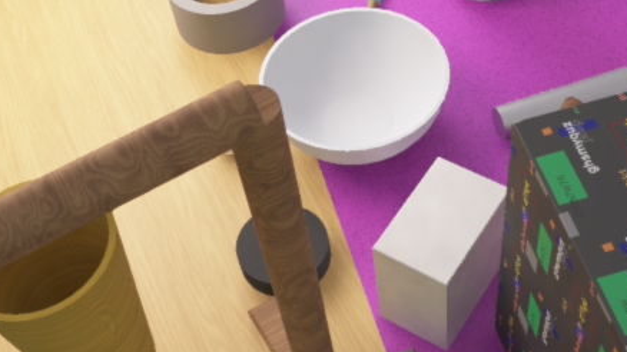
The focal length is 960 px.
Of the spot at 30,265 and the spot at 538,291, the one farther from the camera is the spot at 538,291.
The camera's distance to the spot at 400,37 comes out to 77.7 centimeters.
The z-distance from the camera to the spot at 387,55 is 78.8 centimeters.
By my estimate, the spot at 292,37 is 77.2 centimeters from the camera.
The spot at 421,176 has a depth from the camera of 73.9 centimeters.
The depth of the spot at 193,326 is 68.3 centimeters.
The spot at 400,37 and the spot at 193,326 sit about 28.4 centimeters from each other.
